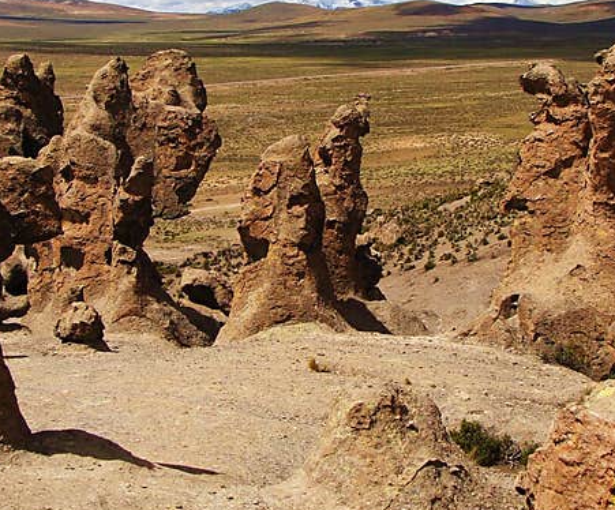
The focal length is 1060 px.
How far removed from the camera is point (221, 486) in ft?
38.6

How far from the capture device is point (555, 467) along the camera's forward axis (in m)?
8.68

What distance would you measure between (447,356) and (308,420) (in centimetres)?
412

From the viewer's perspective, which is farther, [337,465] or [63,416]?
[63,416]

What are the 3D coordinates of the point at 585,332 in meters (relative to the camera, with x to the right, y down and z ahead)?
(5.58, 1.54, 21.15)

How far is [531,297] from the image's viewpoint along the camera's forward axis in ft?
72.7

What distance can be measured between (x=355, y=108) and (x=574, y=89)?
5567mm

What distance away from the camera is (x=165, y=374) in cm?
1745

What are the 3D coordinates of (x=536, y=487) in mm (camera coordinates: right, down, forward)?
(1959, 1988, 9043)

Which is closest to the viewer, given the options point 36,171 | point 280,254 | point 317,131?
point 36,171

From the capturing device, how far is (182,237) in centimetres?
4356

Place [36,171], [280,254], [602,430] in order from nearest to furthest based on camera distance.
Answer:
[602,430]
[36,171]
[280,254]

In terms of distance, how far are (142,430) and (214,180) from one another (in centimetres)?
4529

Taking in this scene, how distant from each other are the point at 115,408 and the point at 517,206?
12.4 meters

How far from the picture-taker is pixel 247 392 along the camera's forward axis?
54.5ft

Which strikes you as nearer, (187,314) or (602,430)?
(602,430)

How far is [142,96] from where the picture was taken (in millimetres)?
33622

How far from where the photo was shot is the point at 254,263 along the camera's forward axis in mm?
22184

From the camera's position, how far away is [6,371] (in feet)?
41.8

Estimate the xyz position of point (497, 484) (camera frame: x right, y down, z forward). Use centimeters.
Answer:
(203, 246, 1131)

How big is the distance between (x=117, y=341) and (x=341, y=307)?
5416 mm

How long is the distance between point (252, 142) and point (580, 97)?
52672mm

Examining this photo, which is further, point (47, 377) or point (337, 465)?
point (47, 377)
